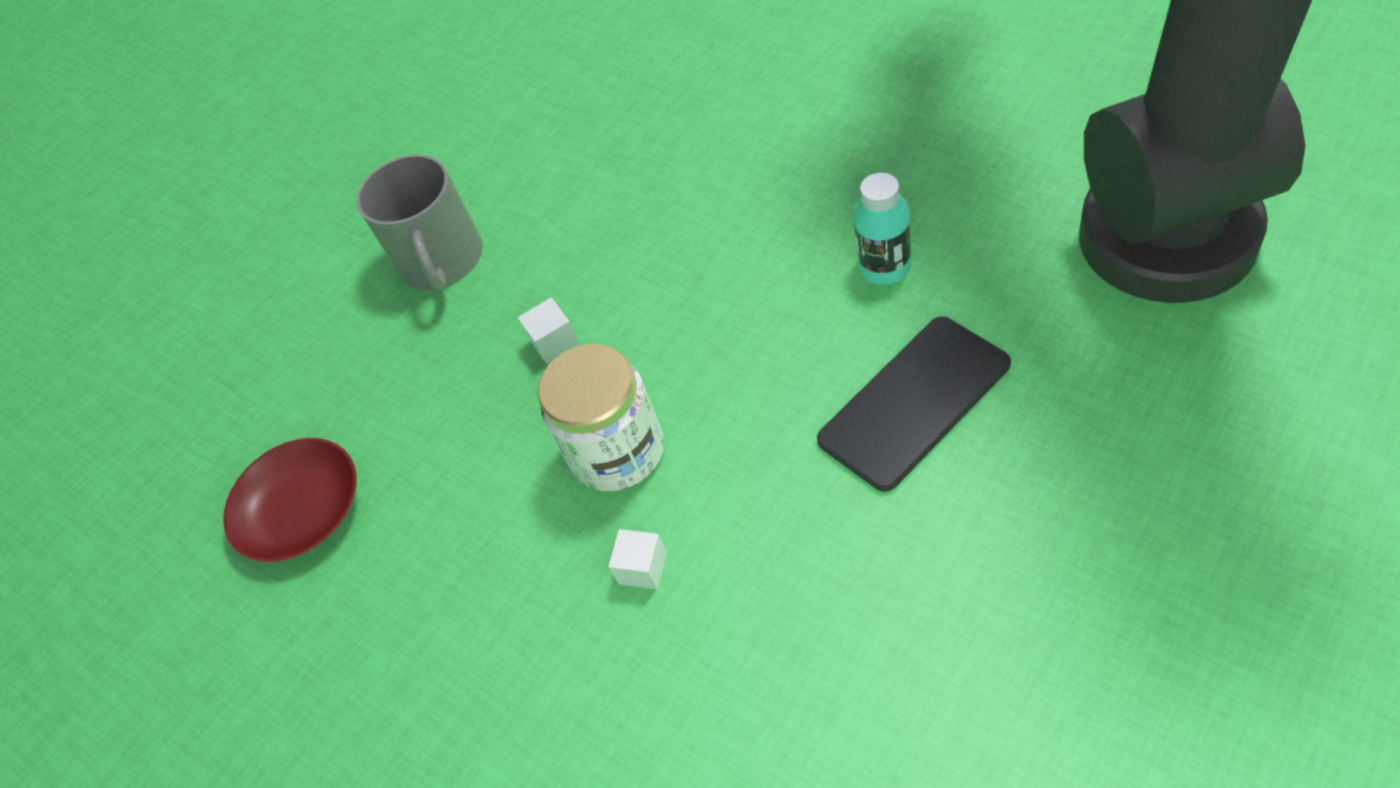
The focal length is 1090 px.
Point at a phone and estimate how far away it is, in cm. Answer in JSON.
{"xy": [913, 403], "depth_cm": 85.7}
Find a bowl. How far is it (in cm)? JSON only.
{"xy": [290, 499], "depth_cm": 92.1}
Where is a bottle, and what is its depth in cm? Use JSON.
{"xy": [882, 230], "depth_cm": 88.4}
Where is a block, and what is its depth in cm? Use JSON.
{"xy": [549, 330], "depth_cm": 93.4}
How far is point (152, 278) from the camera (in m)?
1.115
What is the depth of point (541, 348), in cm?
94.0
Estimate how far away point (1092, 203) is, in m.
0.902
